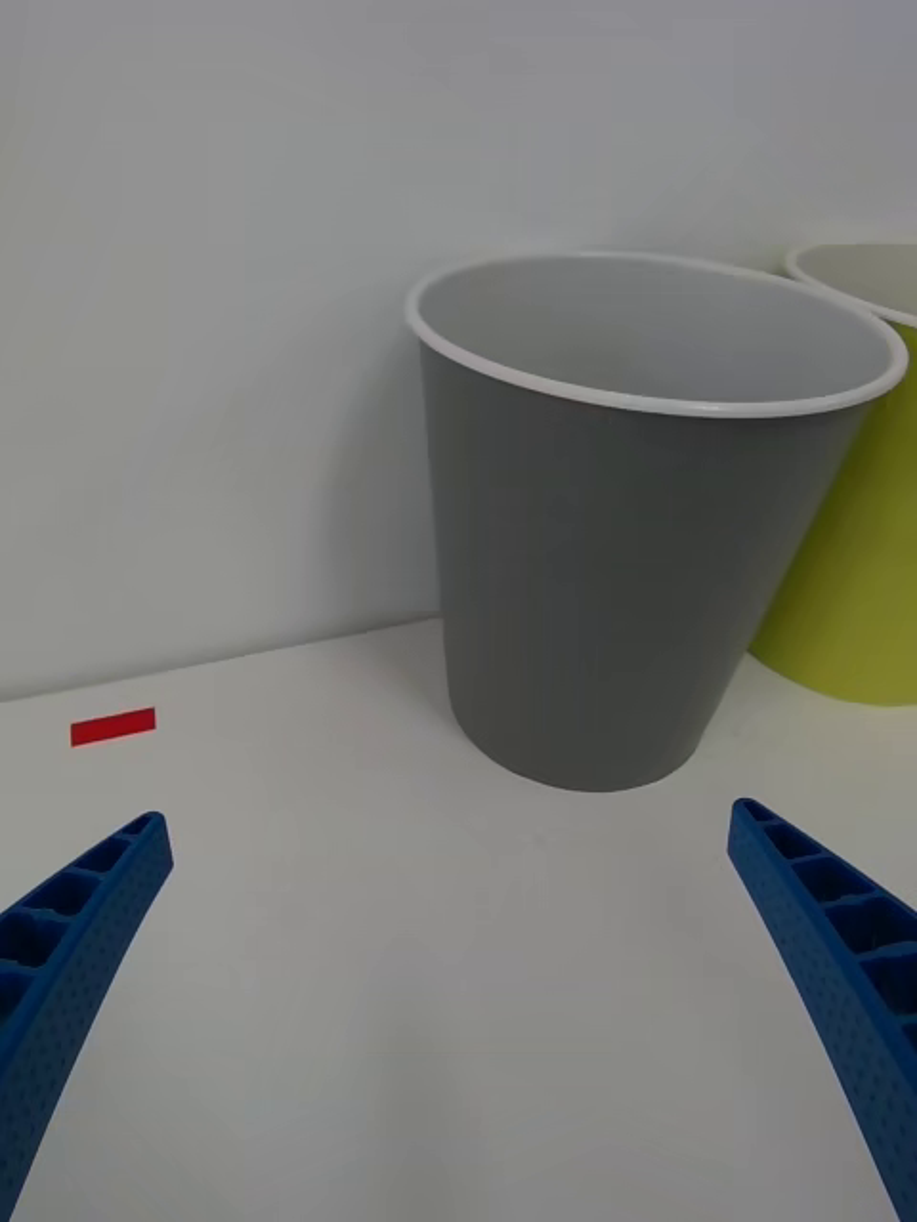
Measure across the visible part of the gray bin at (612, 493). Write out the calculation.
Physical span ≈ 24.8 cm
Edges: (648, 256), (700, 732)
Span in the image = √((700 - 648)² + (732 - 256)²) = 479 px
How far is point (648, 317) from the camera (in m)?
0.396
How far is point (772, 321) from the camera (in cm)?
36.6
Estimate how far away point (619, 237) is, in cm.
40.2
